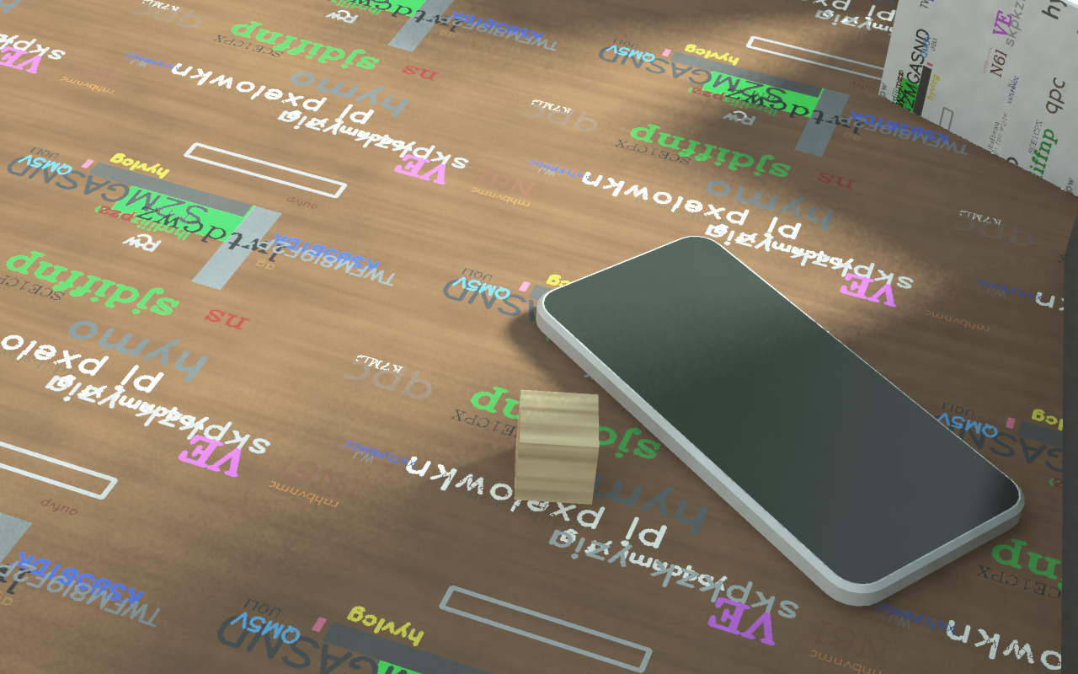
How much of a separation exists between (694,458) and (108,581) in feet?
0.54

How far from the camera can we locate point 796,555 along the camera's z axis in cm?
54.0

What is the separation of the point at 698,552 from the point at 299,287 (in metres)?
0.16

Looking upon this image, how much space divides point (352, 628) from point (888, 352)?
200 mm

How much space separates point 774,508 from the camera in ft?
1.80

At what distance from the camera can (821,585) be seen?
53.5 cm

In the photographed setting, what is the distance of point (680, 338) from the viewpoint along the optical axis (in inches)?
23.74

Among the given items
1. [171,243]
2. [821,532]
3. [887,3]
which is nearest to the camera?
[821,532]

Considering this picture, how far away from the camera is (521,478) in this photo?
551mm

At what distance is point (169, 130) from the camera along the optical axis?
2.239ft

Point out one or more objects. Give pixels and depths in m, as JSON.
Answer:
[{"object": "cube", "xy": [557, 446], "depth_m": 0.543}]

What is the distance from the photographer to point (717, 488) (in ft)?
1.84

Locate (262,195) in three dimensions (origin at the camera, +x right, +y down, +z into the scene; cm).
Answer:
(-9.1, -4.7, 65.7)

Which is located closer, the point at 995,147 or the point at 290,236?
the point at 290,236

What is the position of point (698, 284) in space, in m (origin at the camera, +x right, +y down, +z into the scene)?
(0.050, -0.016, 0.624)

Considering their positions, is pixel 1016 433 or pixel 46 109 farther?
pixel 46 109

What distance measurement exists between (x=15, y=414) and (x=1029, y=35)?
13.99 inches

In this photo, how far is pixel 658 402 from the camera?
22.82 inches
